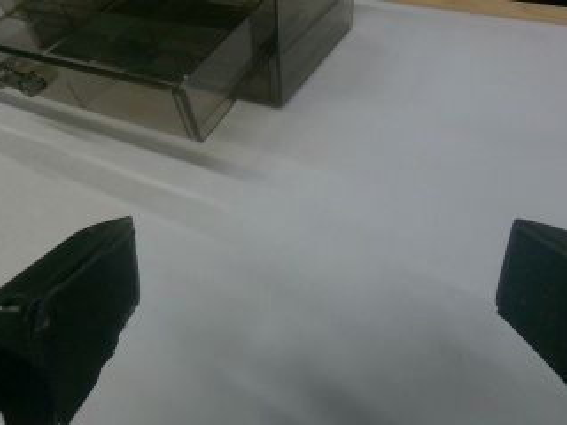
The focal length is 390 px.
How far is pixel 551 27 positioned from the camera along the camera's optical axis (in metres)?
0.306

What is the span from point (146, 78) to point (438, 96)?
18.2 centimetres

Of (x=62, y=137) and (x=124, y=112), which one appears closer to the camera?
(x=124, y=112)

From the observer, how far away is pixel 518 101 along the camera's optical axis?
0.797ft

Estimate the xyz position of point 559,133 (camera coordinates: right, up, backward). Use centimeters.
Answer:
(15.7, 4.5, -22.1)

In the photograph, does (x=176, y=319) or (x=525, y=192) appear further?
(x=525, y=192)

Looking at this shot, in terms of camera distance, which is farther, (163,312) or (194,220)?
(194,220)

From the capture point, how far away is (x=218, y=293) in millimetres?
162

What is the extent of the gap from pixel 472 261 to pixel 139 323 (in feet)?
0.467

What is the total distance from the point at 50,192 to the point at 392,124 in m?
0.199

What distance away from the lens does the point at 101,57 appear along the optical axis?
0.291m

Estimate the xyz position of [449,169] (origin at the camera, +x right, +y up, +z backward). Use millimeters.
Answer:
(88, 23, -206)

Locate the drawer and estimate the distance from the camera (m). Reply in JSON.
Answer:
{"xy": [123, 75], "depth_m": 0.173}

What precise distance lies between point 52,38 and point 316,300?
0.989 feet

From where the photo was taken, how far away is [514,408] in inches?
5.06

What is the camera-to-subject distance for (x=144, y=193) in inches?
8.01

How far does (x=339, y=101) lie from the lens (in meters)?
0.251

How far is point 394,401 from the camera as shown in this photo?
0.131m
